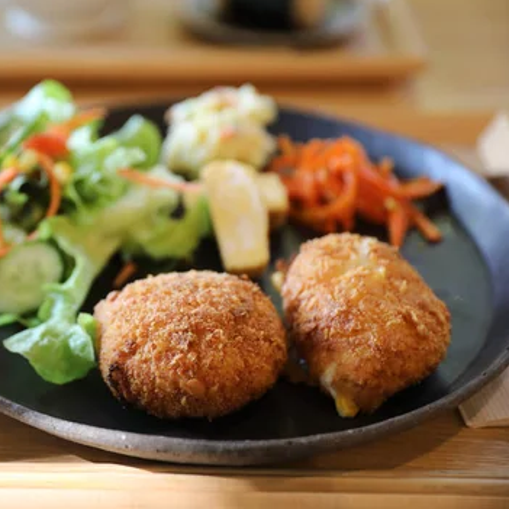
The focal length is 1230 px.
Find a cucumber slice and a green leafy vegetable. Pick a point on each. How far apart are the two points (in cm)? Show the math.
Cucumber slice: at (22, 279), depth ≈ 49.2 cm
Green leafy vegetable: at (64, 305), depth ≈ 47.7 cm
Difference in the image plane ≈ 2.0 cm
Depth difference = 49.2 - 47.7 = 1.5 cm
Straight-line distance = sqrt(difference in the image plane^2 + depth difference^2) = sqrt(2.0^2 + 1.5^2) = 2.5 cm
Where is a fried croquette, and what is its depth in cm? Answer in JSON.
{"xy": [190, 344], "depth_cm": 43.2}
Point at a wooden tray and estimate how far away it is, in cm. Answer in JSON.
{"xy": [155, 44], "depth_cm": 69.4}
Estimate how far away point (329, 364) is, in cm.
43.6
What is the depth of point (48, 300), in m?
0.481
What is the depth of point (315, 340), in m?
0.444
